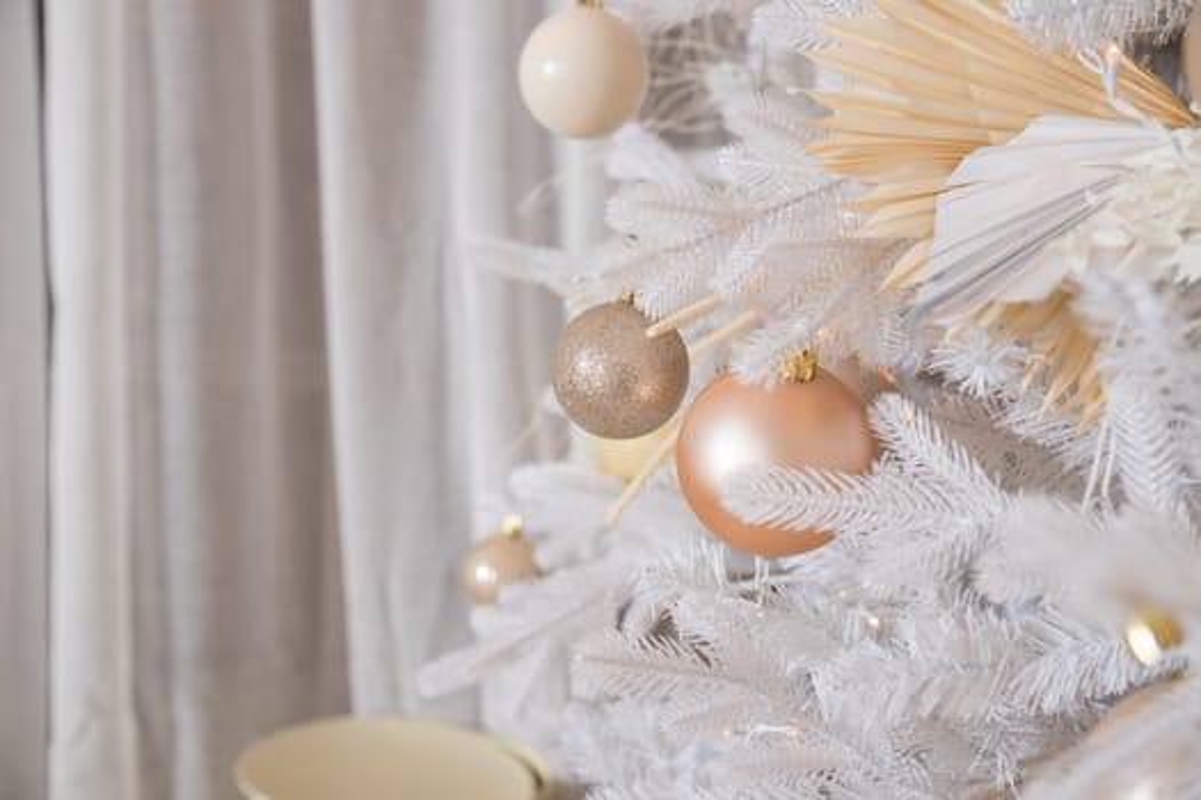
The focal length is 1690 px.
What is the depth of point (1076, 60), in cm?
65.6
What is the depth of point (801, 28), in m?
0.719
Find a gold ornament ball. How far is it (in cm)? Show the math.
Location: (769, 442)
Endpoints: (687, 499), (852, 394)
Apparent size = sqrt((852 - 687)**2 + (499 - 394)**2) = 196 px
Actual size ~ 7.9 cm
Depth = focal length * actual size / apparent size = 1690 * 7.9 / 196 = 68.1 cm
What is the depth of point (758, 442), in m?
0.675
